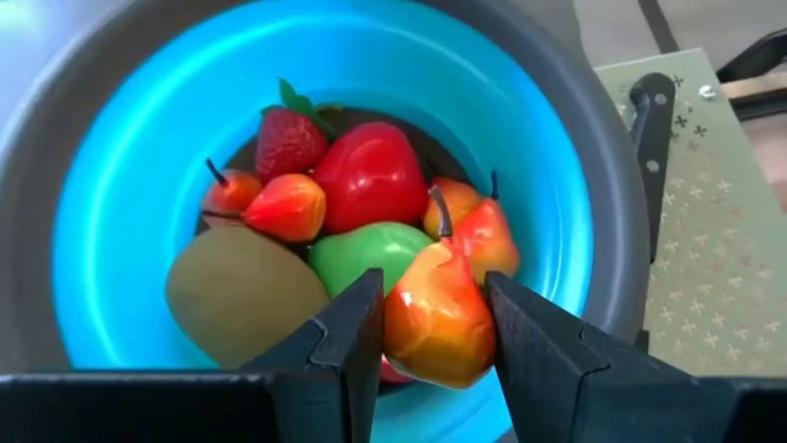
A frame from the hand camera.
Q1. please estimate depth for the strawberry at x=289, y=139
I need it in cm. Round it.
A1. In camera coordinates, the strawberry at x=289, y=139 has a depth of 18 centimeters.

Q2. The kiwi at x=240, y=293 is how far from the camera in cm? Round it.
A2. The kiwi at x=240, y=293 appears at a camera distance of 14 centimeters.

Q3. Looking at this photo, is the red-and-yellow toy pear at x=439, y=323 or the bowl at x=123, y=211 farther from where the picture was taken?
A3. When the red-and-yellow toy pear at x=439, y=323 and the bowl at x=123, y=211 are compared by camera distance, the farther is the bowl.

Q4. Planning a pinch grasp on the strawberry at x=289, y=139: how wide is it in cm? Round it.
A4. The breadth of the strawberry at x=289, y=139 is about 3 centimeters.

Q5. How distant is the red-and-yellow toy pear at x=439, y=323 from the red apple at x=367, y=171 in cm? Round it.
A5. The direct distance between the red apple at x=367, y=171 and the red-and-yellow toy pear at x=439, y=323 works out to 10 centimeters.

